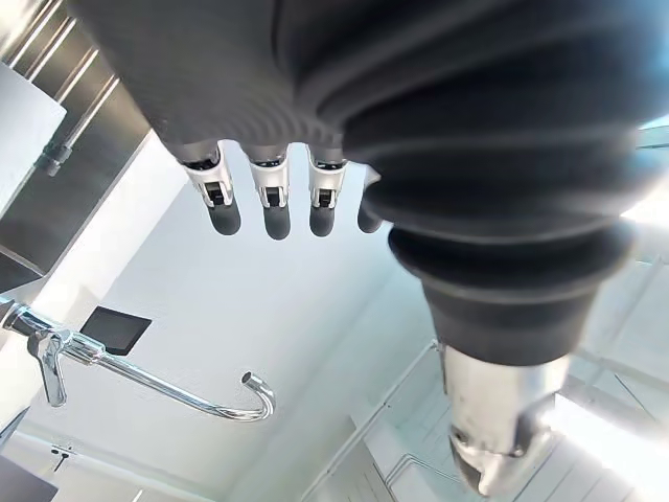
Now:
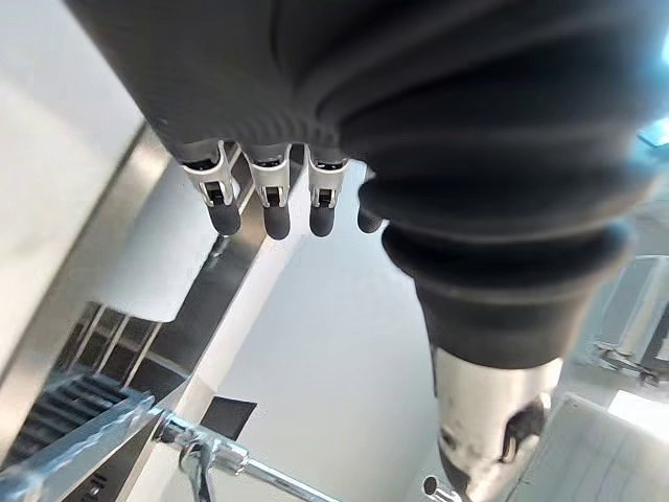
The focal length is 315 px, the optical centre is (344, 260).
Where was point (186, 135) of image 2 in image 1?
on the gripper
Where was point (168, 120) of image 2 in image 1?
on the gripper
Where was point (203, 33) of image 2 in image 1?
on the gripper
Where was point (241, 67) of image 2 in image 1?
on the gripper
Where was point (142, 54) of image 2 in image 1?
on the gripper
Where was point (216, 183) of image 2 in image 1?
on the gripper
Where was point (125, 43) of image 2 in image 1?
on the gripper
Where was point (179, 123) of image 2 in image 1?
on the gripper
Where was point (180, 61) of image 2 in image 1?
on the gripper
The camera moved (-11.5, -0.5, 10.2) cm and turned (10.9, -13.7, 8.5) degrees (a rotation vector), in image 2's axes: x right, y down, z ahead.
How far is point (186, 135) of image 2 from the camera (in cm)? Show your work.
In image 1: it moves with the camera, so can't triangulate
Depth by eye: about 9.5 cm
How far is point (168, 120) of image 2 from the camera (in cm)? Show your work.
In image 1: it moves with the camera, so can't triangulate
Depth by eye: about 8.9 cm
